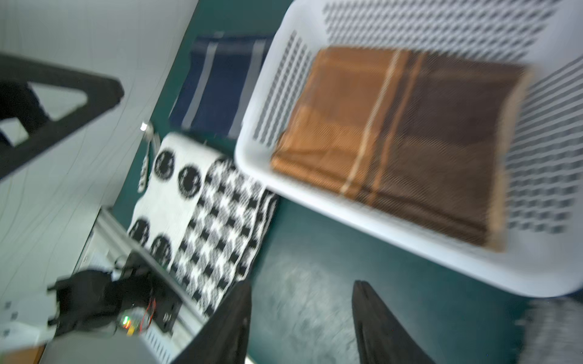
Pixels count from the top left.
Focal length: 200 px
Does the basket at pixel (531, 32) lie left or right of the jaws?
Right
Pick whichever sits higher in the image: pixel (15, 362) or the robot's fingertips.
The robot's fingertips
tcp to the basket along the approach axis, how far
21.3 centimeters
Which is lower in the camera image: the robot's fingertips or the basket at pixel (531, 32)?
The robot's fingertips
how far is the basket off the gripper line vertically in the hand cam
Up: 12.4 centimeters
